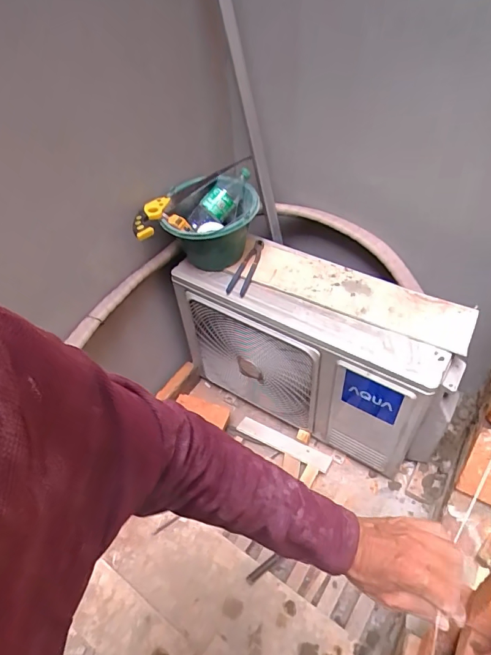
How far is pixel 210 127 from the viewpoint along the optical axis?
1075 mm

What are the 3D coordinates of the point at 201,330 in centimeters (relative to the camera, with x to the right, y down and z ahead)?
(-13.8, 1.1, 135.0)

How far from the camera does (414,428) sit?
110.8 centimetres

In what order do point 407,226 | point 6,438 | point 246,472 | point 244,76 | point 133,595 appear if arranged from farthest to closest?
point 407,226, point 133,595, point 244,76, point 246,472, point 6,438

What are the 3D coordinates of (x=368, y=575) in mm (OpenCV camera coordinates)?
(123, 248, 429)

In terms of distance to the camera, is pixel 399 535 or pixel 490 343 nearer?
pixel 399 535

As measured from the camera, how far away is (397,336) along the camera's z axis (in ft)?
3.51

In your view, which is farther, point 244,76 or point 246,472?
point 244,76

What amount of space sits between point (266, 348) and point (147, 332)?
351 millimetres

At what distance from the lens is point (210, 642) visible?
1044mm

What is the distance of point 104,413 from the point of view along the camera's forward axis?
0.26m

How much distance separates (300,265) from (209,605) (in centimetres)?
91.9

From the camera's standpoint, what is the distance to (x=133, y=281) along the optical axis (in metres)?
1.16

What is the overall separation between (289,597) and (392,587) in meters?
0.83

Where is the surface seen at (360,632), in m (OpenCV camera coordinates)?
(0.281, 0.745, 1.049)

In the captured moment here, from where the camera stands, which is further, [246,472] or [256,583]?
[256,583]

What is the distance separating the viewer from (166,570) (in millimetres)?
1164

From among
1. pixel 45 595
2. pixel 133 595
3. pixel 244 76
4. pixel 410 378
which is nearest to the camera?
pixel 45 595

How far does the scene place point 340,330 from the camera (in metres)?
1.08

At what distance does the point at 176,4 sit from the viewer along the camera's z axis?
2.943ft

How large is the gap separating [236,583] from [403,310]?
0.83m

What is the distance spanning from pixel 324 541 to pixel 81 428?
0.31 metres

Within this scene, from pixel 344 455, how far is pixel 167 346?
67.5 cm
